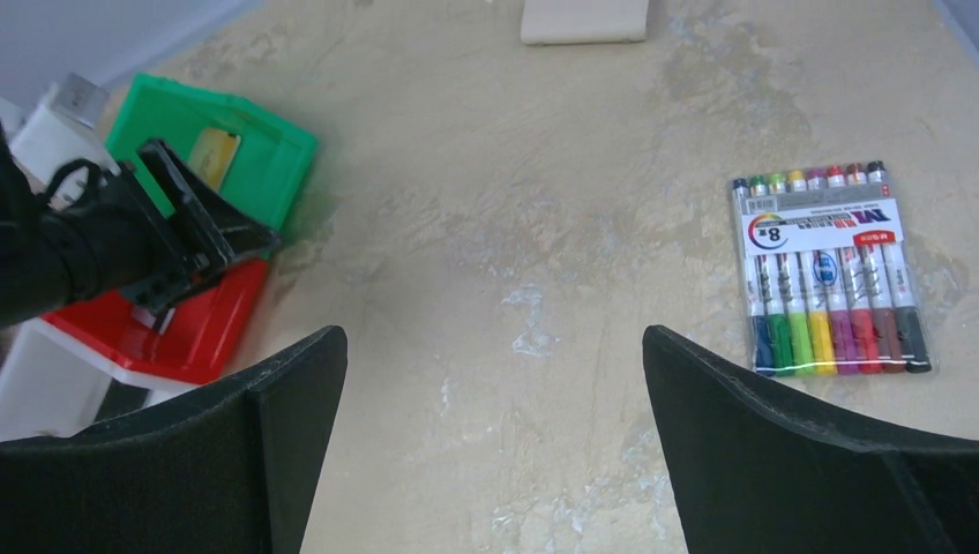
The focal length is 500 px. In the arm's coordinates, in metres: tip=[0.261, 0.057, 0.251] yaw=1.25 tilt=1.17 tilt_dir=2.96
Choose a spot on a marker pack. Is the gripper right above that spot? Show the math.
Marker pack: at (827, 282)
Spot straight below the gripper: (596, 382)
Error right in the picture ≈ 0.155 m
Error up in the picture ≈ 0.060 m
Picture right, in the arm's axes = (cos(yaw), sin(yaw)) = (cos(1.25), sin(1.25)) = (0.315, 0.949)
Picture up, in the arm's axes = (-sin(yaw), cos(yaw)) = (-0.949, 0.315)
Move = error right * picture right + error up * picture up = 0.155 * (0.315, 0.949) + 0.060 * (-0.949, 0.315) = (-0.008, 0.166) m
Goal = tip + move = (0.261, 0.057) + (-0.008, 0.166) = (0.253, 0.223) m
Distance to move = sqrt((-0.008)^2 + 0.166^2) = 0.166 m
Lined up (within 0.02 m)? 0.166 >= 0.02, so no
